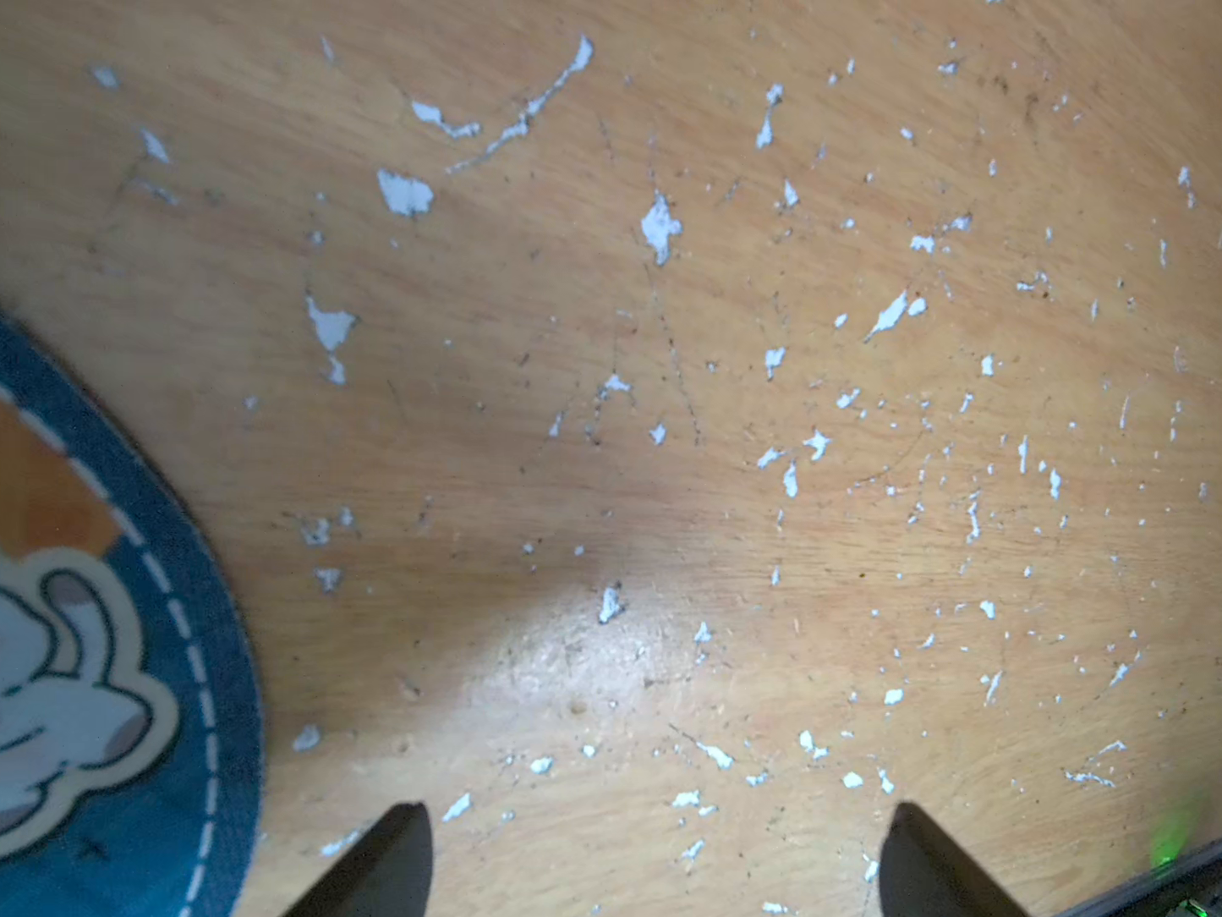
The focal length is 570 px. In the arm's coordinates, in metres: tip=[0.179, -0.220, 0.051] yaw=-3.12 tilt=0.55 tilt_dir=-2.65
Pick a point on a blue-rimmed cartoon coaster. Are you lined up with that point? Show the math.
Blue-rimmed cartoon coaster: pixel (40, 718)
Going straight down, the gripper lands at: (543, 702)
Gap right in the picture ≈ -0.083 m
Gap up in the picture ≈ 0.020 m (measured parallel to the ground, though from here the point appears below the landing spot)
Picture right, in the arm's axes = (cos(yaw), sin(yaw)) = (cos(-3.12), sin(-3.12)) = (-1.000, -0.022)
Picture up, in the arm's axes = (-sin(yaw), cos(yaw)) = (0.022, -1.000)
Move = gap right × picture right + gap up × picture up = -0.083 × (-1.000, -0.022) + 0.020 × (0.022, -1.000) = (0.083, -0.018) m
New position = tip + move = (0.179, -0.220) + (0.083, -0.018) = (0.262, -0.238) m
Length of the move = √(0.083² + (-0.018)²) = 0.085 m
Lined up (within 0.02 m)? 0.085 ≥ 0.02, so no
